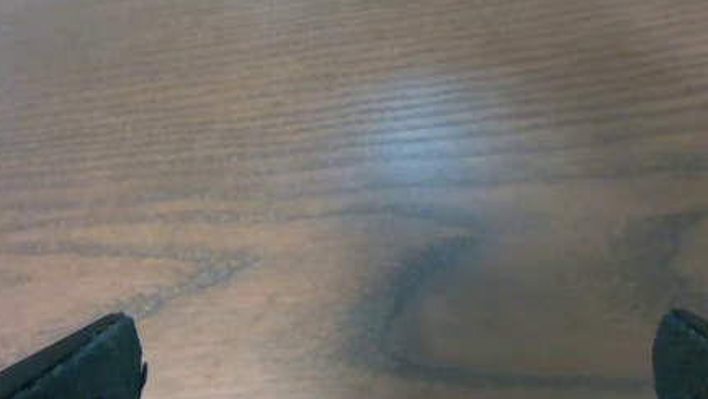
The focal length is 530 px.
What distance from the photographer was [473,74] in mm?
213

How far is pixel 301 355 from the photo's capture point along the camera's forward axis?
182mm

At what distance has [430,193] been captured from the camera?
0.197 m

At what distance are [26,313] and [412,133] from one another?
6.22 inches

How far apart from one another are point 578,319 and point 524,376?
0.085 feet

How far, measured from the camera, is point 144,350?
192 millimetres

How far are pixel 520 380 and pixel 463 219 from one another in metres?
0.056

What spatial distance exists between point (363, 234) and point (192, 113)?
0.094 meters

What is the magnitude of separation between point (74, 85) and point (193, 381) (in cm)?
14.7

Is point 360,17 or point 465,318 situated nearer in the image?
point 465,318

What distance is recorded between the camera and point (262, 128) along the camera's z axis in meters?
0.220

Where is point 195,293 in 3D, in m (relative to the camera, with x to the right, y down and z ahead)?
(-0.056, 0.033, 0.197)

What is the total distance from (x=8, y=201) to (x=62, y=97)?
5.1 cm

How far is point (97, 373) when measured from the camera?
87 millimetres

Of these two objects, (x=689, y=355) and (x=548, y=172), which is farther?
(x=548, y=172)

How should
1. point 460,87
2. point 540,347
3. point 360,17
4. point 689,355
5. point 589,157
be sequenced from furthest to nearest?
point 360,17, point 460,87, point 589,157, point 540,347, point 689,355

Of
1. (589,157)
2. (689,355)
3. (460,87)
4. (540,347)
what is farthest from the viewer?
(460,87)

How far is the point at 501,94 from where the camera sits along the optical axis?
0.208 metres

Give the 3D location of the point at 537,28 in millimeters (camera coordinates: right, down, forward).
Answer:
(79, -73, 218)

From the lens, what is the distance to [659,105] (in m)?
0.195

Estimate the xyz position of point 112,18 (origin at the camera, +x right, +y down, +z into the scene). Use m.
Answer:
(-0.117, -0.088, 0.259)

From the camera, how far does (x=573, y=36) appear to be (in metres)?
0.213

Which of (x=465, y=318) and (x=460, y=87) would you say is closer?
(x=465, y=318)
